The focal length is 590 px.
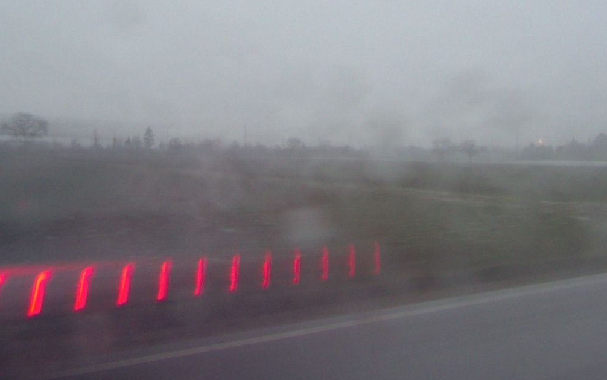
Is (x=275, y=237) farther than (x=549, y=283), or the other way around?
(x=549, y=283)

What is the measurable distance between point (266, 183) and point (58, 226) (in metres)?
1.10

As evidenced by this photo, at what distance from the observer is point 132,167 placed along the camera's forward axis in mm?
2155

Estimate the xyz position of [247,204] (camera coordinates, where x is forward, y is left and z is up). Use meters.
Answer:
(2.82, 0.27, -0.07)

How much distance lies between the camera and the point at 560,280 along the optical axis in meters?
8.06

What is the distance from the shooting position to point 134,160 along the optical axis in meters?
2.26

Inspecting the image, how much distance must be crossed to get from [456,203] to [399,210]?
98.2ft

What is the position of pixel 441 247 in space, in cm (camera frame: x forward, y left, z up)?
(315, -70, -28)

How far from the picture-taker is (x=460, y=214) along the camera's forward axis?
27911 millimetres

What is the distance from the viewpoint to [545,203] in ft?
107

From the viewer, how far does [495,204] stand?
32.3m

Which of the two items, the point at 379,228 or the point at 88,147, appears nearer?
the point at 88,147

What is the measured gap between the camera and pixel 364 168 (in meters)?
2.96

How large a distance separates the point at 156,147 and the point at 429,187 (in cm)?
4304

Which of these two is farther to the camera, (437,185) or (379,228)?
(437,185)

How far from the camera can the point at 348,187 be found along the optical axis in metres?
2.90

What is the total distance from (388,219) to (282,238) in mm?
706

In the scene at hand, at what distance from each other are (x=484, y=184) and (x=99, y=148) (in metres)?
45.4

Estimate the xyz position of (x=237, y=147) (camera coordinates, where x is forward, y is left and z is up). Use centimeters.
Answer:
(252, 29, 17)

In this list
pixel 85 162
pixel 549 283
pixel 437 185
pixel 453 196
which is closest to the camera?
pixel 85 162

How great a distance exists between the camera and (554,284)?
7.84m

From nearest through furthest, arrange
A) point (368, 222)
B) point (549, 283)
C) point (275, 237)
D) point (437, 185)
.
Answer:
point (275, 237), point (368, 222), point (549, 283), point (437, 185)

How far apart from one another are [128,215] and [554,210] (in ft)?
102
